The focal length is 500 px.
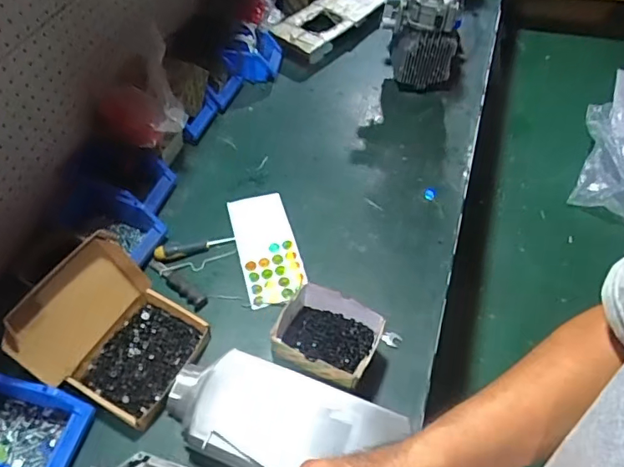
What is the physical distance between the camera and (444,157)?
111.6cm

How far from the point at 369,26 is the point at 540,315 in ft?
3.516

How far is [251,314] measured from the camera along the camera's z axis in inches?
34.24

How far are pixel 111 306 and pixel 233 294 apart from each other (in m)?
0.202

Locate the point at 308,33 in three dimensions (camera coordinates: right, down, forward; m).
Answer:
(-0.010, -0.525, 1.305)

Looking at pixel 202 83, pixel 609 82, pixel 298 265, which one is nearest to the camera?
pixel 298 265

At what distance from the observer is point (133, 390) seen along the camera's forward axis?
0.762m

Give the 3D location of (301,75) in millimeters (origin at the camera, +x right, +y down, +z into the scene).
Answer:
(-28, -424, 1335)

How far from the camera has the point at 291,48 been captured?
4.267ft

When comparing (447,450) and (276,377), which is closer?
(447,450)

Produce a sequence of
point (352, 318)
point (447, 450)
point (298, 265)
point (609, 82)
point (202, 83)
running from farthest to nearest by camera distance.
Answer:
point (609, 82), point (202, 83), point (298, 265), point (352, 318), point (447, 450)

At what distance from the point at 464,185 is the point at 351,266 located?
32.9cm

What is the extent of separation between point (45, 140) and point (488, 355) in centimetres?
135.4

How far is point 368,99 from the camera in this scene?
123.2 cm

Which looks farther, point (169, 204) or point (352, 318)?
point (169, 204)

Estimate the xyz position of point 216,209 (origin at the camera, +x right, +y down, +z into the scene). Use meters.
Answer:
(-0.193, -0.048, 1.010)

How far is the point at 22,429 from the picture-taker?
730 millimetres

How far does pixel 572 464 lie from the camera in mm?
299

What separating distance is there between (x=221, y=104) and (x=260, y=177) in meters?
0.236

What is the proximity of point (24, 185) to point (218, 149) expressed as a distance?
1.269ft

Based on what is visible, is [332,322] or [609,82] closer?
[332,322]

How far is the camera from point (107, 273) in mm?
788

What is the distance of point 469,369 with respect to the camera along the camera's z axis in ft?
5.087
